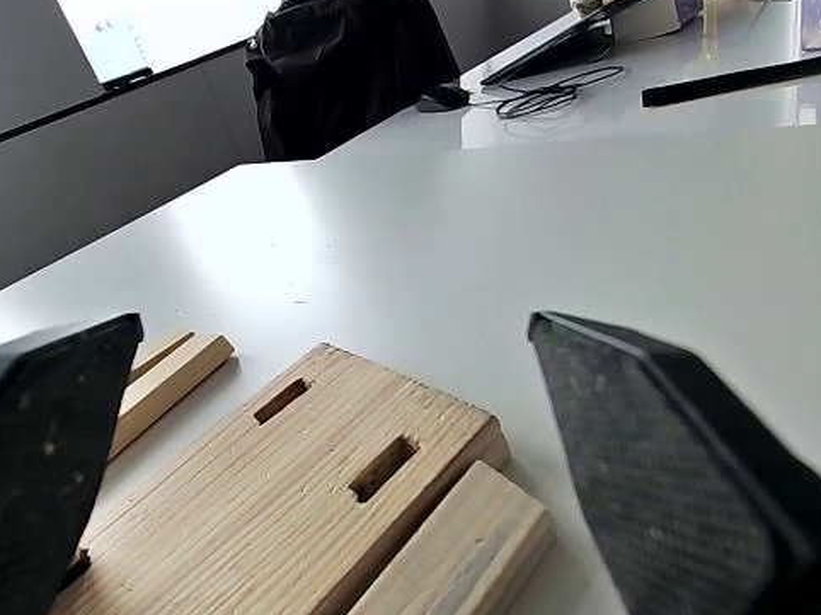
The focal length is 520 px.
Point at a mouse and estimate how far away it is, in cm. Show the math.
Location: (440, 97)
Edge pixels: (419, 98), (469, 98)
Apparent size = 469 - 419 = 50 px
Actual size ≈ 8.7 cm
Distance from the camera = focal length * actual size / apparent size = 520 * 8.7 / 50 = 90.5 cm
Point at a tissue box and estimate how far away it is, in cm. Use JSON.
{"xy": [670, 9], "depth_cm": 78.6}
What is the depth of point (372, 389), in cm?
27.0
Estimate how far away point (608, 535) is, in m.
0.076
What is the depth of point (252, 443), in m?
0.267
